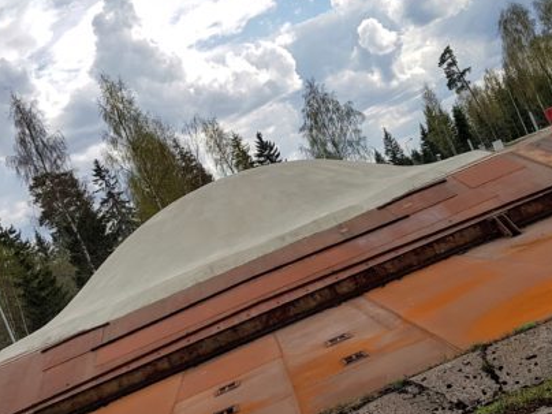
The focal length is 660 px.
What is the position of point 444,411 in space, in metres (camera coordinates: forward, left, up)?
(2.73, -0.69, -0.85)

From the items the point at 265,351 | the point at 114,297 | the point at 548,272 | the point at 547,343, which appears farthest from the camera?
the point at 114,297

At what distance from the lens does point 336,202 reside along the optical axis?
9.32 metres

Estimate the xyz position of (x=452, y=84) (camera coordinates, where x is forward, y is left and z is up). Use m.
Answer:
(72.68, -19.03, 13.23)

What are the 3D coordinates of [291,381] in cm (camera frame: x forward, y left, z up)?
(394, -9, -105)

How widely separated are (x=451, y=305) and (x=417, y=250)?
5.24ft

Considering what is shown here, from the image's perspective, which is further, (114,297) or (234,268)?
(114,297)

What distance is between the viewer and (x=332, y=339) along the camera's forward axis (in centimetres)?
460

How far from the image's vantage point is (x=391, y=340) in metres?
4.02

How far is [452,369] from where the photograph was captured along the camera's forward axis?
311 cm

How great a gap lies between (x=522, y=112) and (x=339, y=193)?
51.3 metres

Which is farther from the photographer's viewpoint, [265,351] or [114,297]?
[114,297]

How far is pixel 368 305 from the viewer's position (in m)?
5.25

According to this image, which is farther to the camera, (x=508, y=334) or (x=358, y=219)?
(x=358, y=219)

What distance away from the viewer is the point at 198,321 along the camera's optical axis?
599 cm

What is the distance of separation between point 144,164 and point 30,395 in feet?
91.4

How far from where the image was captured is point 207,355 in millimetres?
5655

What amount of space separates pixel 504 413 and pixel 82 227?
134ft

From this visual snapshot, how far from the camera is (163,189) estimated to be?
3300 centimetres

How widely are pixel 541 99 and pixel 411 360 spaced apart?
55916 mm

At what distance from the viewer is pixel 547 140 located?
7.20m

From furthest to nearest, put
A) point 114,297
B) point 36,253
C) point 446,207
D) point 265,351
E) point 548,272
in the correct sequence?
point 36,253
point 114,297
point 446,207
point 265,351
point 548,272

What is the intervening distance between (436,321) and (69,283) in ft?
162
